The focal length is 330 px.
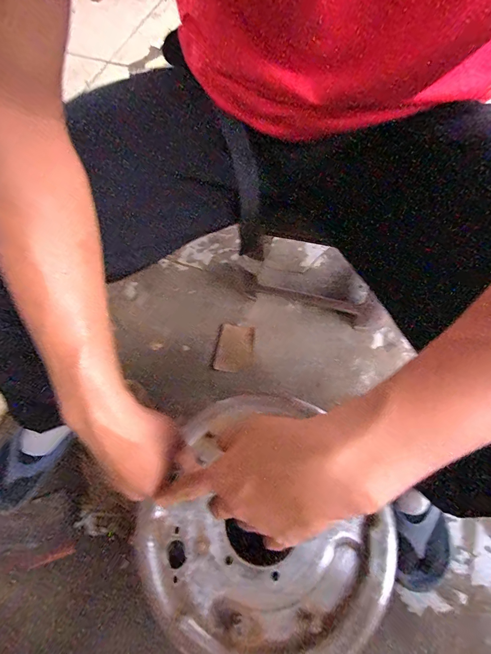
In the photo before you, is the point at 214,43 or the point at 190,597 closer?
the point at 214,43

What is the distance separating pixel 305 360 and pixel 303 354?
0.014 meters

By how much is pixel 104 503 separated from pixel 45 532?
105 millimetres

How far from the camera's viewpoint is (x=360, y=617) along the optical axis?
0.349 m

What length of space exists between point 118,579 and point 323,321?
588mm

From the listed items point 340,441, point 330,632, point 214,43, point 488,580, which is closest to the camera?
point 340,441

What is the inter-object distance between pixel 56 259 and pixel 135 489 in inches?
7.81

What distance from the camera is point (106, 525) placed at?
0.564 m

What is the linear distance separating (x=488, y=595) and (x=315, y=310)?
55.3 centimetres

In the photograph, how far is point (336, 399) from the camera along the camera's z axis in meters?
0.642

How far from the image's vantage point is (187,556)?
39.7 centimetres

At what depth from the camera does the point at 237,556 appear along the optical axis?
1.299 ft

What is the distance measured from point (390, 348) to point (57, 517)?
680 millimetres

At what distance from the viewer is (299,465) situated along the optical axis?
0.573 feet

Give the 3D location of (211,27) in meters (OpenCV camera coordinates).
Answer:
(-0.026, -0.230, 0.255)

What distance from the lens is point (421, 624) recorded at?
51.9 centimetres

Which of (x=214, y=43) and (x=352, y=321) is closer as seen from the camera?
(x=214, y=43)

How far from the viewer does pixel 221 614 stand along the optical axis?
1.220 ft

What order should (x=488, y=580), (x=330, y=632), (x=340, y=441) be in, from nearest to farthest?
(x=340, y=441) < (x=330, y=632) < (x=488, y=580)

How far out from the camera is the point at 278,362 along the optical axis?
684 millimetres

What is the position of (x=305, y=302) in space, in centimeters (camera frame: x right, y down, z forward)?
(13.0, -5.4, 72.8)

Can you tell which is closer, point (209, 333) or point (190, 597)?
point (190, 597)

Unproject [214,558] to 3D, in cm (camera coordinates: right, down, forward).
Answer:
(-3.7, 27.5, 39.5)
